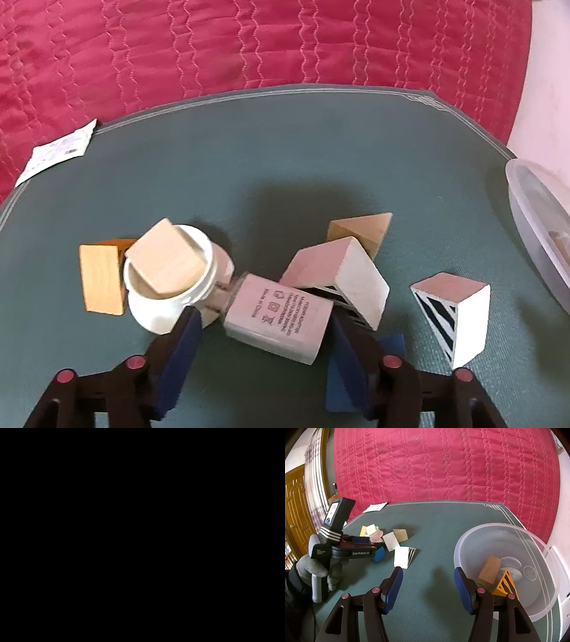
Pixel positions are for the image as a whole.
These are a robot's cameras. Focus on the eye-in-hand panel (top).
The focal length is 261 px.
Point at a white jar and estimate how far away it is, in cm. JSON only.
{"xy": [152, 313], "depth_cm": 12.3}
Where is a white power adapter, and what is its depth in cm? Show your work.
Pixel: (279, 318)
Opposite edges: (228, 302), (324, 334)
Apparent span = sqrt((324 - 228)**2 + (334 - 302)**2) = 101 px
Physical span ~ 4.4 cm
Distance = focal length * physical span / apparent span = 261 * 4.4 / 101 = 11.4 cm
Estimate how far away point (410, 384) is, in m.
0.062
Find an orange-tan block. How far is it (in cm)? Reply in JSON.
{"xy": [102, 279], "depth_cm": 12.8}
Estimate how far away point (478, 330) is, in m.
0.097
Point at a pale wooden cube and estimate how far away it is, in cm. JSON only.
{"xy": [165, 262], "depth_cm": 12.5}
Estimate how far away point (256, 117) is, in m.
0.287
